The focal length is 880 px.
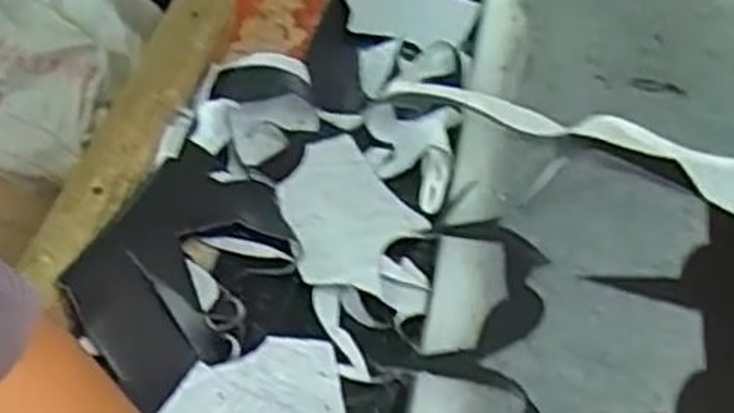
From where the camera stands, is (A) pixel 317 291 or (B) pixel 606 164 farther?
(B) pixel 606 164

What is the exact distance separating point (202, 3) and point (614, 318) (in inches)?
14.19

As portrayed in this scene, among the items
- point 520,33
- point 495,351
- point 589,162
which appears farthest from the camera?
point 520,33

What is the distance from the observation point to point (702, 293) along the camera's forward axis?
0.582 meters

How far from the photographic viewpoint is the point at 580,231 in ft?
1.967

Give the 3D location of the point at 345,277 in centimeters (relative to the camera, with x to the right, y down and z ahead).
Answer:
(-1.4, 4.6, 56.9)

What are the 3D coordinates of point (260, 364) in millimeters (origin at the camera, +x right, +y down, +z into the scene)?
(-61, 91, 504)

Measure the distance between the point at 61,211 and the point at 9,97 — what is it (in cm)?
121.5

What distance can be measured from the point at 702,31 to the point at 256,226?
477 millimetres

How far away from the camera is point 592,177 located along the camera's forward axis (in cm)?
63.0

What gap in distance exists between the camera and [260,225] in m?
0.558

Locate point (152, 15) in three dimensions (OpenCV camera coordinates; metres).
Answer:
(-0.421, -0.375, 1.723)

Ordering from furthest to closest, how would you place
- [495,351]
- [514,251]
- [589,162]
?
[589,162] → [514,251] → [495,351]

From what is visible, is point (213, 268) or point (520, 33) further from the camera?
point (520, 33)

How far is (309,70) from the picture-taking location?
657mm

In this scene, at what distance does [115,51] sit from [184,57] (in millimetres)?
1037

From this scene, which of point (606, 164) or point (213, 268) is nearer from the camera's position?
point (213, 268)

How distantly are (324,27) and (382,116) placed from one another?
0.114m

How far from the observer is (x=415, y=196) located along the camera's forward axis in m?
0.633

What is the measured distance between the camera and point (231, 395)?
486mm

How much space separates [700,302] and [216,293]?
0.313m

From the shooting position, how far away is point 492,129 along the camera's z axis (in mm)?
648

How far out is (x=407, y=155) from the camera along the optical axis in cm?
65.2
